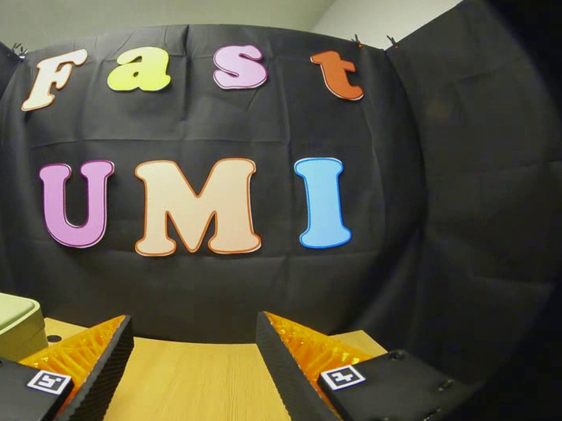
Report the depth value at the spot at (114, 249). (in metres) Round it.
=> It's about 0.62 m away.
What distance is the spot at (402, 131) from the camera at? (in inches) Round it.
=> Maybe 37 in.
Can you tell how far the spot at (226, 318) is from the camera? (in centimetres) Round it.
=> I'd say 70 cm.
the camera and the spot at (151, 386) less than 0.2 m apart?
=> no
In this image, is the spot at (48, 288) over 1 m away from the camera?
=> no
